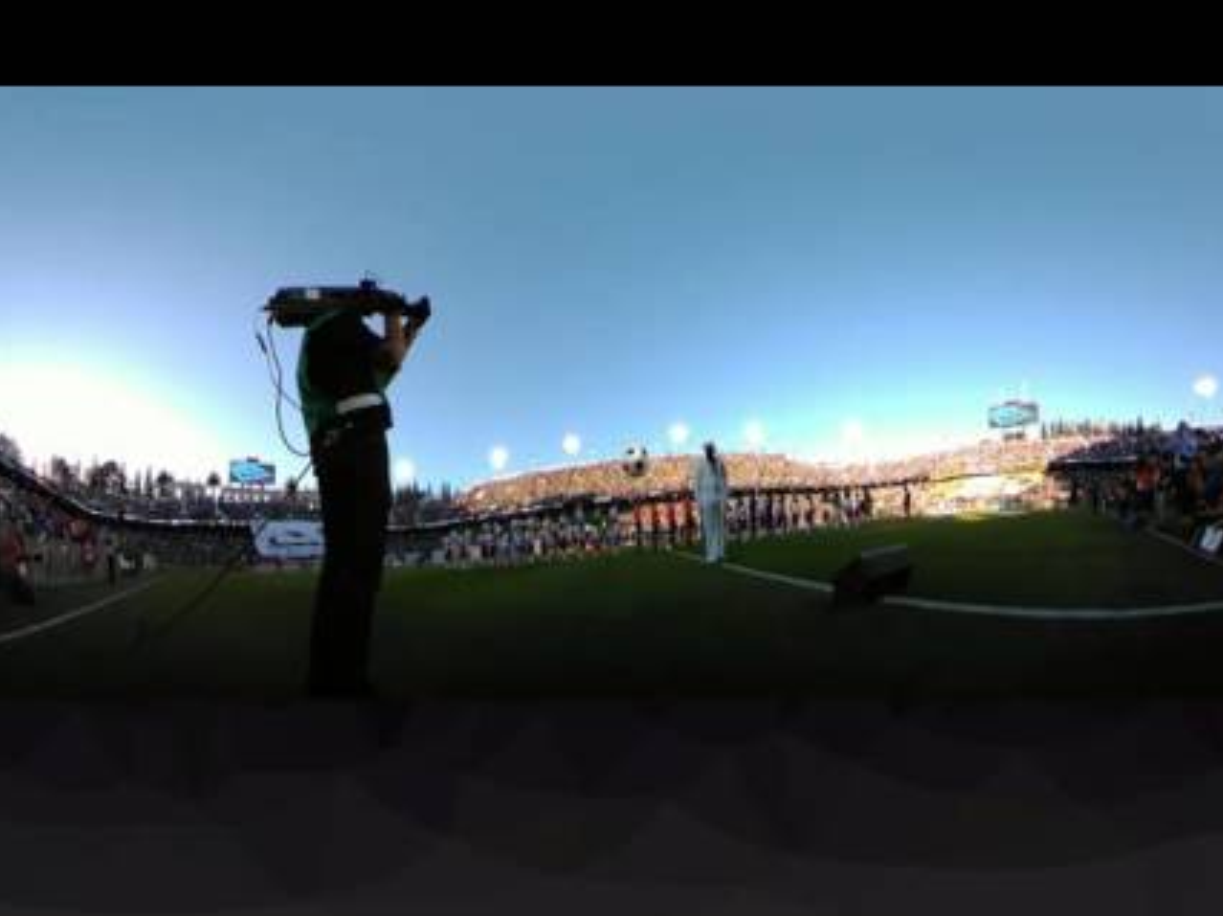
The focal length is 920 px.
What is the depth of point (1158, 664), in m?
4.652
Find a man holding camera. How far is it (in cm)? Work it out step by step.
Position in the image: (351, 478)
Endpoints: (340, 696), (363, 305)
Apparent size = sqrt((363 - 340)^2 + (696 - 305)^2) = 392 px
Physical size ≈ 183.3 cm
Depth = focal length * physical size / apparent size = 920 * 183.3 / 392 = 430.2 cm
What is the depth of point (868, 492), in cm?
590.3
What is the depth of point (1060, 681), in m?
4.626
